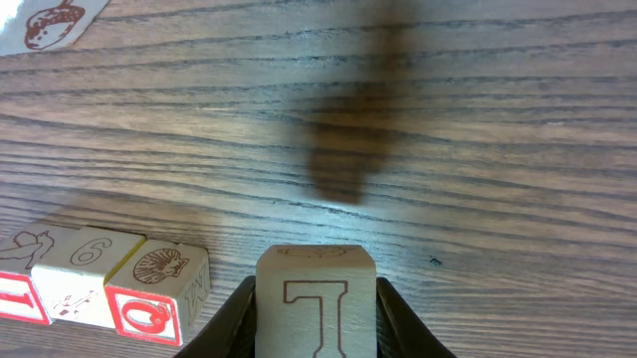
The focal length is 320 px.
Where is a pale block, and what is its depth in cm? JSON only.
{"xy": [72, 273], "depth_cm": 12.5}
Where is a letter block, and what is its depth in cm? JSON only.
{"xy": [25, 248], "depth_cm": 14.0}
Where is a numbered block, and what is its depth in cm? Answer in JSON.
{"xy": [315, 278], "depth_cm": 8.0}
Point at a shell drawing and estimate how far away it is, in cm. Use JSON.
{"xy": [162, 264], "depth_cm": 13.6}
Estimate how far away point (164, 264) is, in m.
0.136
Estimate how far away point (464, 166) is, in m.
0.114
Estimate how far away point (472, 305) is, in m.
0.143
